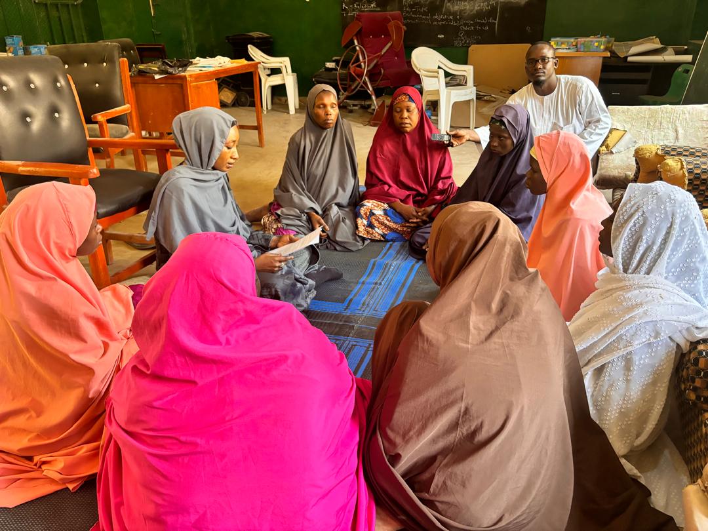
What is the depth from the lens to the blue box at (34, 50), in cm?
464.3
